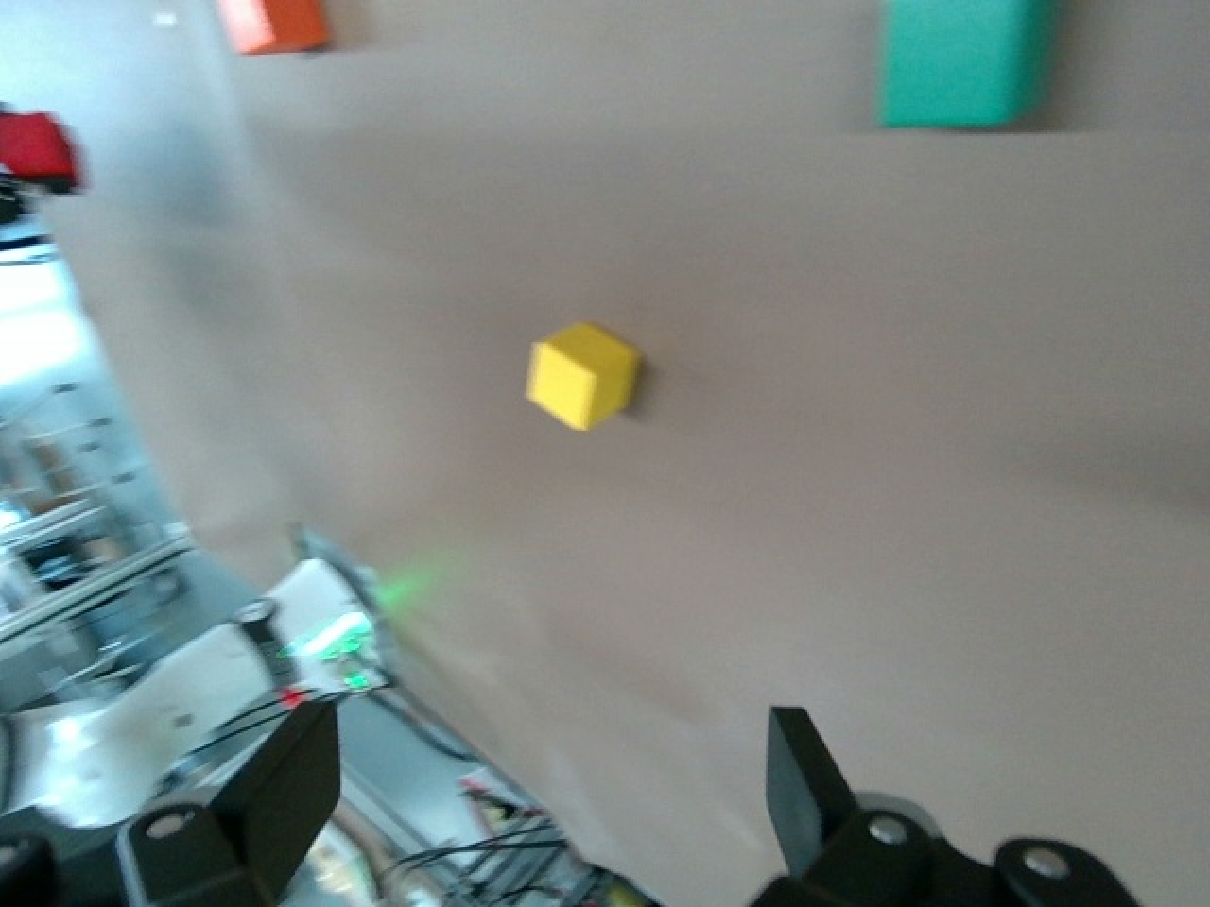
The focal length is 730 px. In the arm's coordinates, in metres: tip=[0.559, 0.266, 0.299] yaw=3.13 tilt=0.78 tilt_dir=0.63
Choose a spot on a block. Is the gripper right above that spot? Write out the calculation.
Block: pixel (581, 369)
Spot straight below the gripper: (947, 328)
Gap right in the picture ≈ -0.196 m
Gap up in the picture ≈ -0.057 m
Picture right, in the arm's axes = (cos(yaw), sin(yaw)) = (cos(3.13), sin(3.13)) = (-1.000, 0.012)
Picture up, in the arm's axes = (-sin(yaw), cos(yaw)) = (-0.012, -1.000)
Move = gap right * picture right + gap up * picture up = -0.196 * (-1.000, 0.012) + (-0.057) * (-0.012, -1.000) = (0.197, 0.055) m
Target = tip + move = (0.559, 0.266) + (0.197, 0.055) = (0.756, 0.321) m
Length of the move = sqrt(0.197^2 + 0.055^2) = 0.205 m
Lined up (within 0.02 m)? 0.205 >= 0.02, so no
